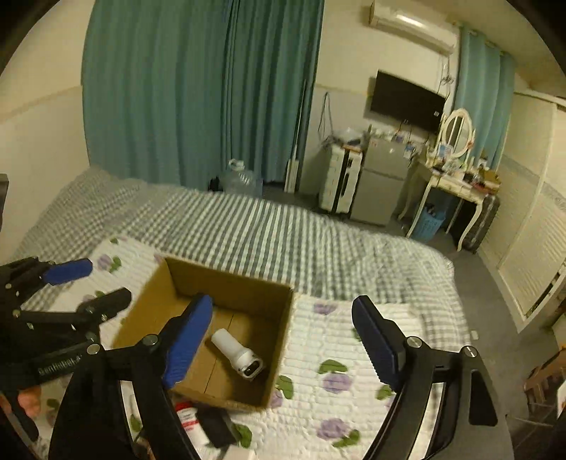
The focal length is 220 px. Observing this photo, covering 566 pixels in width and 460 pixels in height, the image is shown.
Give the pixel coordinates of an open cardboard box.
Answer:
(279, 340)

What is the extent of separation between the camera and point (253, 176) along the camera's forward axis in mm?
1728

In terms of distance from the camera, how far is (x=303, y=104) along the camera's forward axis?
185.6 centimetres

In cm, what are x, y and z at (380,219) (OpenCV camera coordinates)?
(93.3, -17.5, 194.1)

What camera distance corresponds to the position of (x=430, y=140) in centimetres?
166.3

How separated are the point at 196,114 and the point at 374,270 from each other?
1847 mm

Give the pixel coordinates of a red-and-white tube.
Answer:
[186, 415]

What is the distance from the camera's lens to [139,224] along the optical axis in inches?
19.71

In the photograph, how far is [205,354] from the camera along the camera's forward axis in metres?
0.314

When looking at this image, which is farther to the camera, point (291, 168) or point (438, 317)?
point (291, 168)

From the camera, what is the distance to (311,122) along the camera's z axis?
1.924 meters

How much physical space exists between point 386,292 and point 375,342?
0.412 metres

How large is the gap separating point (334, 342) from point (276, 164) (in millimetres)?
2161

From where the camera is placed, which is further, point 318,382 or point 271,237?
point 271,237

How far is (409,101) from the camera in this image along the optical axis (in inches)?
58.43

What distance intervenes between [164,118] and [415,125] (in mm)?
2155

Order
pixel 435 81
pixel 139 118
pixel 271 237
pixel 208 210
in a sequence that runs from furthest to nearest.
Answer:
pixel 435 81
pixel 139 118
pixel 208 210
pixel 271 237

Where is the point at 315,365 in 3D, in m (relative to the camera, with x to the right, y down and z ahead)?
(0.055, 0.217, 0.324)

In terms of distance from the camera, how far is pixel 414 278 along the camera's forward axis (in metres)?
0.463
